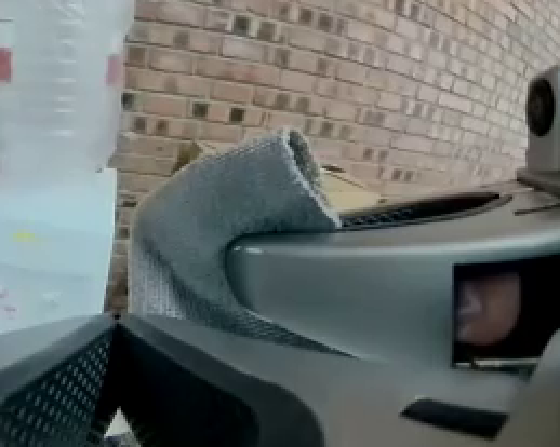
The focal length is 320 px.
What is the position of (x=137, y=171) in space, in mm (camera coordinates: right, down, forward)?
(-373, -132, 817)

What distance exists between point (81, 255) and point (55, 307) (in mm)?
129

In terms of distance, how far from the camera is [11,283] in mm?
451

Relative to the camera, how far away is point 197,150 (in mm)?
855

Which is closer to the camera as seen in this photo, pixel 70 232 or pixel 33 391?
pixel 33 391

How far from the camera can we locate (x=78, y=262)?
49.5 cm

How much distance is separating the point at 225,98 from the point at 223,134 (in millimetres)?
102

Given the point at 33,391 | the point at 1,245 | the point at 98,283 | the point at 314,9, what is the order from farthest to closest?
the point at 314,9 → the point at 98,283 → the point at 1,245 → the point at 33,391

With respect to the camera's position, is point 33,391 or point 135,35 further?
point 135,35

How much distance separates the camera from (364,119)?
1.04 m

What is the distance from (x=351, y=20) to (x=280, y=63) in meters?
0.25

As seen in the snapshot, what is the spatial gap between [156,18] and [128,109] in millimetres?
243

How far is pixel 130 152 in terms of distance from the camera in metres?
0.78

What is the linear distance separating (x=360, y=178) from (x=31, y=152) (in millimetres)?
986

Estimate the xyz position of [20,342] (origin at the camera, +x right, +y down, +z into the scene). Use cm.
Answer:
(-6.5, 3.8, 7.0)

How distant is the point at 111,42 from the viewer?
0.42 m

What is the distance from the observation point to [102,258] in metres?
0.51

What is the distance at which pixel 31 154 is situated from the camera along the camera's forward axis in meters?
0.42

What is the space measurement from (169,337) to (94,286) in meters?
0.53

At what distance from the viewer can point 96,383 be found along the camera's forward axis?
89 millimetres

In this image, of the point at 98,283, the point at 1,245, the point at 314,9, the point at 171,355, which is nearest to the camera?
the point at 171,355

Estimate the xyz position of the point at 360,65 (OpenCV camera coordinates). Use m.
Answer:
(0.257, -0.434, 0.939)
